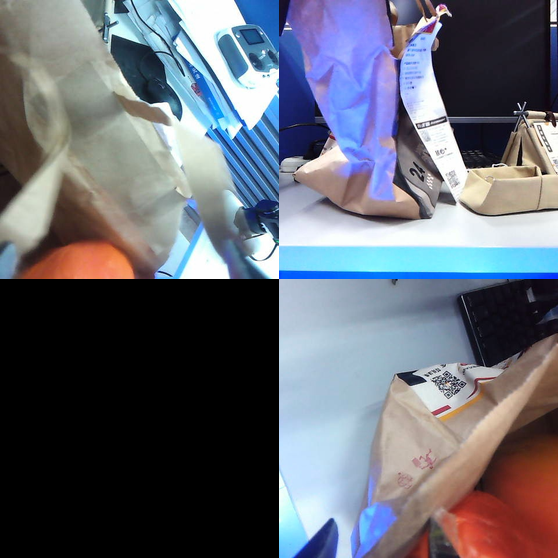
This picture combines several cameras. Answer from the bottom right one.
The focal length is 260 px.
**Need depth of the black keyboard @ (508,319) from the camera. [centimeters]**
~41.8 cm

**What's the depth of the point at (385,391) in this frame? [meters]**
~0.340 m

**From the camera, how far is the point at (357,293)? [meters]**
~0.326 m

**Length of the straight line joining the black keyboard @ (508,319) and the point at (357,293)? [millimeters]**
~235 mm

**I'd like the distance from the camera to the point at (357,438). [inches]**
~12.4 in

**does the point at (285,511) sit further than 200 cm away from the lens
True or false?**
false

